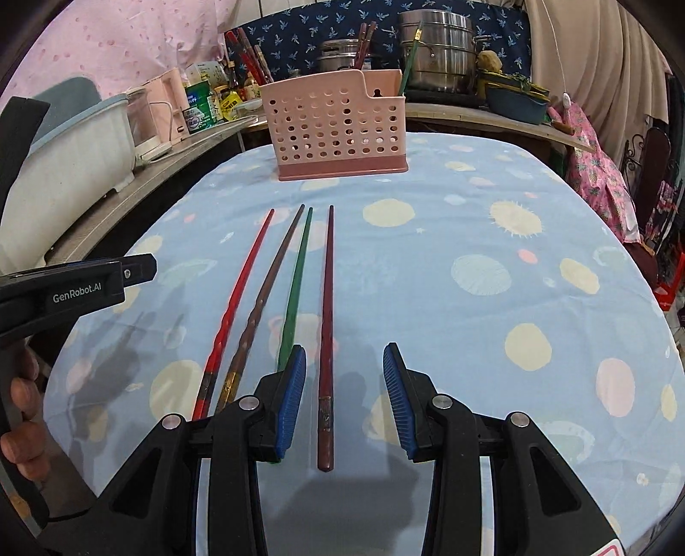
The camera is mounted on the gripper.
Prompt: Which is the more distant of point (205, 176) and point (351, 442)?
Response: point (205, 176)

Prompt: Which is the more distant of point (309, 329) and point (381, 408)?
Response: point (309, 329)

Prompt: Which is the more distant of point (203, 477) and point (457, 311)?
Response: point (457, 311)

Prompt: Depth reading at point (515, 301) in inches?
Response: approx. 6.4 inches

